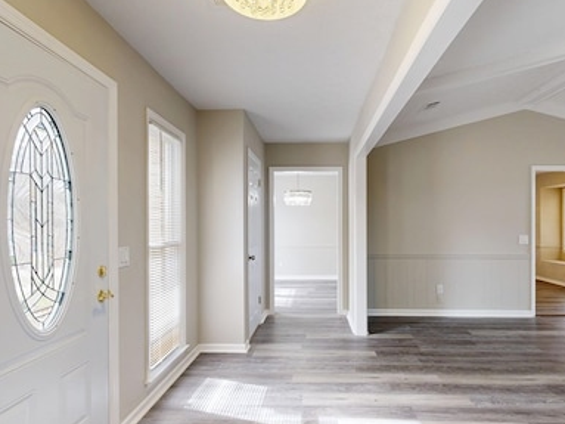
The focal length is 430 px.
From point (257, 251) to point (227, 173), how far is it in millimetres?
1366

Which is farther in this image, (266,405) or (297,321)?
(297,321)

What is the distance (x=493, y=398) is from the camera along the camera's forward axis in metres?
3.04

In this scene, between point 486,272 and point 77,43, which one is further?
point 486,272

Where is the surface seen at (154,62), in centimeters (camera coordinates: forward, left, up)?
(311, 90, 105)

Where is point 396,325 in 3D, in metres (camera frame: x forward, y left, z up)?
(5.27, -1.44, -1.44)

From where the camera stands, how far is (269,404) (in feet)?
9.87

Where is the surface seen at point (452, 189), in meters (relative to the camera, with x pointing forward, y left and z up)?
(5.83, -2.37, 0.30)

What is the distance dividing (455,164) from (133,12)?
471cm

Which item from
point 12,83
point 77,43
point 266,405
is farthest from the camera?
point 266,405

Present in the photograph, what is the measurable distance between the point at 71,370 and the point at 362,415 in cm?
181

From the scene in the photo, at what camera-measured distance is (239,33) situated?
2.62 metres

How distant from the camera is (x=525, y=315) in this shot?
5606 millimetres

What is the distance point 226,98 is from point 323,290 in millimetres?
5190

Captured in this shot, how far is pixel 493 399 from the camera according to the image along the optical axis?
9.90 feet

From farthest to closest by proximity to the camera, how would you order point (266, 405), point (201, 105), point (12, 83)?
point (201, 105)
point (266, 405)
point (12, 83)

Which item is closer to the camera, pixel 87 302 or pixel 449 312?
pixel 87 302

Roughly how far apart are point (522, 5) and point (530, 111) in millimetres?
3523

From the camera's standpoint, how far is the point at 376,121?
3309 mm

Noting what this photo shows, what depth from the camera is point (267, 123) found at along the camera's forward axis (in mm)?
4856

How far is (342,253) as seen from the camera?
5.94m

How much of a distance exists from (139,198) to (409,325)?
379 centimetres

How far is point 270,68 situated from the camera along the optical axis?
3190 mm
